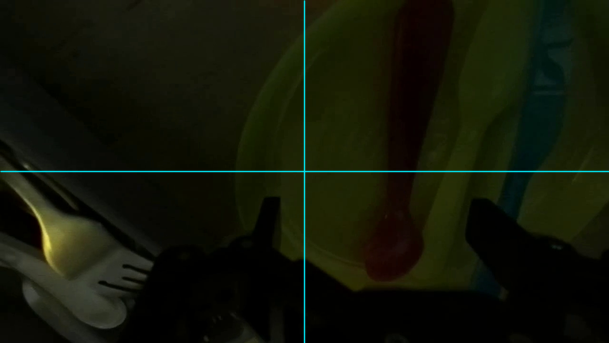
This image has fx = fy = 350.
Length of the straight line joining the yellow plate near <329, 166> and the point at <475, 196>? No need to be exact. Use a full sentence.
A straight line from the yellow plate near <329, 166> to the point at <475, 196> would be 0.08m long.
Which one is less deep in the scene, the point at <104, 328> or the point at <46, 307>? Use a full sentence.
In this photo, of the point at <104, 328> and the point at <46, 307>, the one closer to the camera is the point at <104, 328>.
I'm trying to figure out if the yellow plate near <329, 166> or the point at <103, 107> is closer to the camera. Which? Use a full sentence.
In the comparison between the yellow plate near <329, 166> and the point at <103, 107>, the closer to the camera is the point at <103, 107>.
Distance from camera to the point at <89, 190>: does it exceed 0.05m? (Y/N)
Y
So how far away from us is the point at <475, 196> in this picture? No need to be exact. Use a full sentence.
The range from the camera to the point at <475, 196> is 0.18m.
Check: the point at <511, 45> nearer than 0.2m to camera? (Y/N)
Y
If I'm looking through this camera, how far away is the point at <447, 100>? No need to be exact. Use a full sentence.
The depth of the point at <447, 100> is 0.15m.
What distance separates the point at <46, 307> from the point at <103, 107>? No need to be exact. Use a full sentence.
The distance of the point at <46, 307> from the point at <103, 107> is about 0.11m.
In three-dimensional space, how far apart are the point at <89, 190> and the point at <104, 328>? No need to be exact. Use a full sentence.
The point at <89, 190> and the point at <104, 328> are 0.07m apart.
